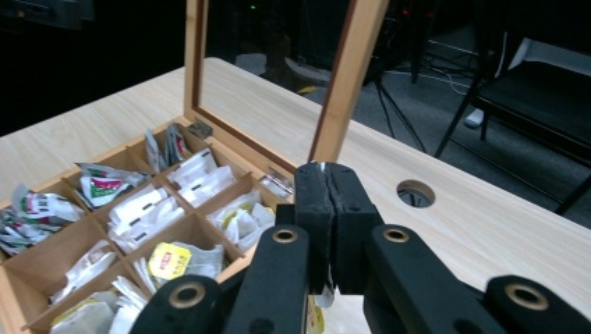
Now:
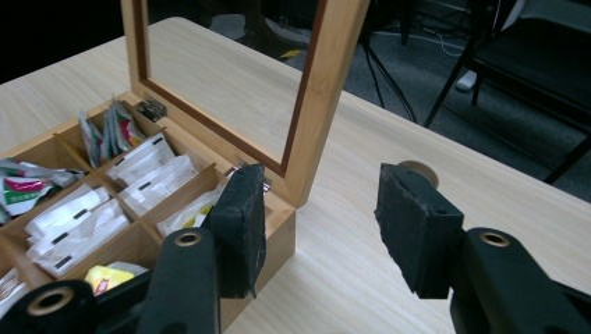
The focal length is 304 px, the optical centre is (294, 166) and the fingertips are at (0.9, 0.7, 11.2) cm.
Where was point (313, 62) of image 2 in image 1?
[332, 93]
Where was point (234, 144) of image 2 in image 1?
[268, 156]
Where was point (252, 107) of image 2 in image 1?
[277, 133]
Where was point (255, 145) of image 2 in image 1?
[284, 158]
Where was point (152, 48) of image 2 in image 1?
[204, 80]
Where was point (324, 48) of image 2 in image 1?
[340, 82]
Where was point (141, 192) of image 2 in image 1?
[193, 192]
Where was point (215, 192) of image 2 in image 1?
[251, 195]
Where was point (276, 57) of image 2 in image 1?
[296, 92]
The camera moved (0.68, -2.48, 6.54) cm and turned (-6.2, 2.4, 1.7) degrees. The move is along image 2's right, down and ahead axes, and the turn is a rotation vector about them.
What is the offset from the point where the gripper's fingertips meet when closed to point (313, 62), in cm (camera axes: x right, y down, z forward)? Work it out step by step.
Same point in image 1: (332, 93)
Lens distortion: small
Without the rotation = (332, 93) rotated by (6.2, -2.4, -1.7) degrees = (317, 57)
Parallax in y = 57 - 62 = -5 px, too small to triangulate
Estimated depth ≈ 17.6 cm
Right of the camera = (x - centre x) * depth / focal length = (313 - 294) * 17.6 / 304 = 1.1 cm
Down from the camera = (y - centre y) * depth / focal length = (62 - 166) * 17.6 / 304 = -6.0 cm
From the fingertips = (right, down, depth) - fingertips = (1.1, -6.0, 17.6) - (0.9, 0.7, 11.2) = (0.2, -6.7, 6.4) cm
Between the fingers? no
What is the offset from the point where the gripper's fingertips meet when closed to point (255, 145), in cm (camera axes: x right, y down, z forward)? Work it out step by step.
Same point in image 1: (284, 158)
Lens distortion: small
Without the rotation = (284, 158) rotated by (6.2, -2.4, -1.7) degrees = (270, 125)
Parallax in y = 125 - 145 = -20 px
Pixels from centre = 125 - 166 = -41 px
Depth = (focal length * move down - pixels from centre * move ahead) / parallax = (304 * (-2.48) - (-41) * 6.54) / (-20) = (-753.92 - (-268.14)) / (-20) = -485.78 / (-20) = 24.3 cm
Right of the camera = (x - centre x) * depth / focal length = (255 - 294) * 24.3 / 304 = -3.1 cm
Down from the camera = (y - centre y) * depth / focal length = (145 - 166) * 24.3 / 304 = -1.7 cm
From the fingertips = (right, down, depth) - fingertips = (-3.1, -1.7, 24.3) - (0.9, 0.7, 11.2) = (-4.0, -2.4, 13.1) cm
Between the fingers? no
